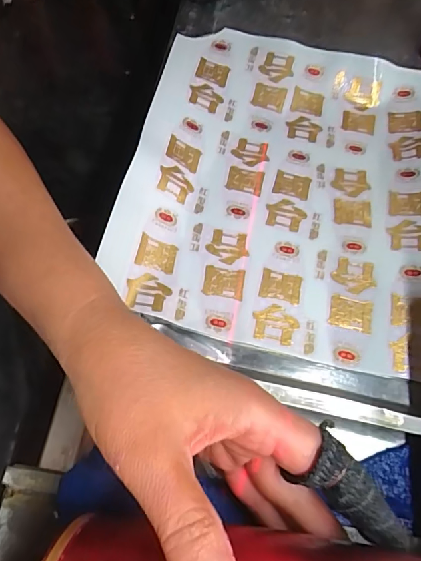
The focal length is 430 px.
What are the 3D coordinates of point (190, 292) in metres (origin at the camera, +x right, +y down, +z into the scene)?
(-0.015, 0.008, 0.319)

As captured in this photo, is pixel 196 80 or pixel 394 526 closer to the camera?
pixel 394 526

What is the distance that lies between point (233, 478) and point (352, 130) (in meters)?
0.338

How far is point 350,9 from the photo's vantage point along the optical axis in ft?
1.665

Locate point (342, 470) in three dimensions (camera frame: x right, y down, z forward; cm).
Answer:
(5.3, 7.7, 17.8)

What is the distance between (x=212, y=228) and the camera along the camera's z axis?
1.145ft

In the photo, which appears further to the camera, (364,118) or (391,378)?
(364,118)

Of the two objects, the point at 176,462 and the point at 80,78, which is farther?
the point at 80,78

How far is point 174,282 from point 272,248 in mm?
86

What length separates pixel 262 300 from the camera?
1.060ft

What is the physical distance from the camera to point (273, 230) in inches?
13.99

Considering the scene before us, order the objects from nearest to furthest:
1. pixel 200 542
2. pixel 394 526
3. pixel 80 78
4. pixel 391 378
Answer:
pixel 200 542, pixel 394 526, pixel 391 378, pixel 80 78

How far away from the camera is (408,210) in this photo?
36.7 centimetres

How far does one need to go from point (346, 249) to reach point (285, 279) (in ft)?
0.194

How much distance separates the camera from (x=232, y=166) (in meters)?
0.380

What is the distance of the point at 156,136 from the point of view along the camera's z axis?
35.3 cm

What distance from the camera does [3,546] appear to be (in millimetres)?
229

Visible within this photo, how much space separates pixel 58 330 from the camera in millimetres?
186

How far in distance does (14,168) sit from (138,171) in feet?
0.326

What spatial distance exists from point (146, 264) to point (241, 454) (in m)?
0.168

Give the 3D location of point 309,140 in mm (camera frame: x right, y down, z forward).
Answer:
(92, -131, 404)

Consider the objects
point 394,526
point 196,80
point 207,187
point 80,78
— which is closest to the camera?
point 394,526

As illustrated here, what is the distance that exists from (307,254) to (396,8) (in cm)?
35.3
